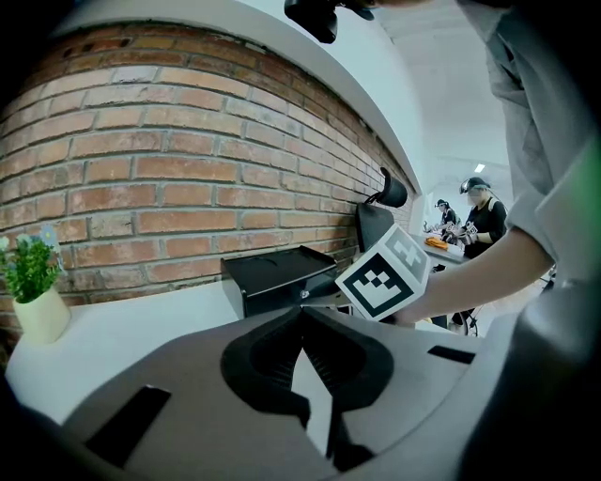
(1) From the camera's point of view, is the surface at (363, 189) or the surface at (221, 321) farther away? Reply in plain English.
Solution: The surface at (363, 189).
(2) distance from the surface at (375, 268) to the box at (277, 272)? [centimetres] Reply in plain English.
Solution: 20.5 cm or so.
(3) Now determine: the surface at (225, 122) or the surface at (369, 279), which is farther from the camera? Reply in plain English.
Solution: I'd go with the surface at (225, 122).
(4) I want the one farther from the camera, the surface at (375, 268) or the box at (277, 272). Reply in plain English.
Solution: I'd go with the box at (277, 272).
(5) Guess how far the surface at (233, 167) is from the lens. [centimetres] Reply in plain English.
Solution: It's 31.6 cm away.
(6) How far is the surface at (209, 306) from me, looking through this camera? [centimetres] Reply in plain English.
Solution: Roughly 25.3 cm from the viewpoint.
